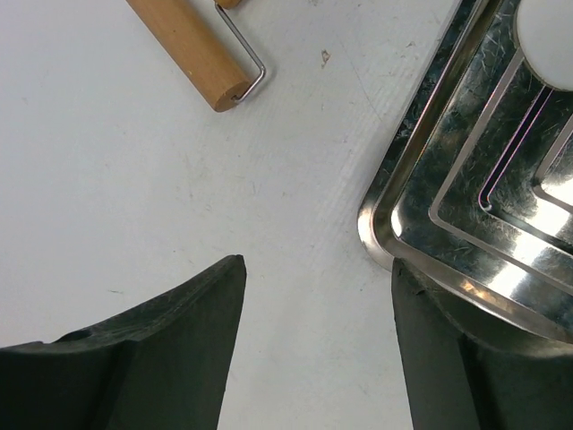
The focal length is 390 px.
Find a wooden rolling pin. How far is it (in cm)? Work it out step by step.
Pixel: (169, 17)
Opposite edges: (173, 58), (210, 29)
Apparent span = sqrt((210 - 173)^2 + (58 - 29)^2) = 47 px
True span ≈ 3.0 cm
Depth = focal length * true span / apparent span = 390 * 3.0 / 47 = 24.9 cm
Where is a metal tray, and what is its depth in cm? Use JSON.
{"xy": [539, 197], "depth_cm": 23.1}
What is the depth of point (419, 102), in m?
0.229
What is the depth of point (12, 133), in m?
0.338
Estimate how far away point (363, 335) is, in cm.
28.8
